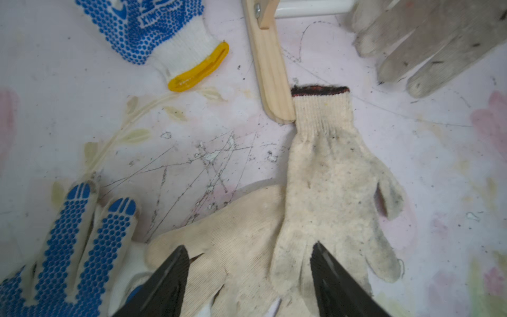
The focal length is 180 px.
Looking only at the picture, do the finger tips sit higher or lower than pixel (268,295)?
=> The finger tips are higher in the picture.
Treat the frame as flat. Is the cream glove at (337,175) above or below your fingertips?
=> The cream glove at (337,175) appears above the fingertips in the frame.
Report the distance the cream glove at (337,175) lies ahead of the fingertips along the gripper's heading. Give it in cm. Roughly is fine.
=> 9 centimeters or so.
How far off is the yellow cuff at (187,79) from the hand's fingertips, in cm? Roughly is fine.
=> approx 16 centimeters
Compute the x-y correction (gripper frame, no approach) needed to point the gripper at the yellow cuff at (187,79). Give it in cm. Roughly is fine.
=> The gripper should go 6 centimeters to the left and 7 centimeters up.
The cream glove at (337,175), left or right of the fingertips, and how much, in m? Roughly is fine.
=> About 0.09 meters to the right.
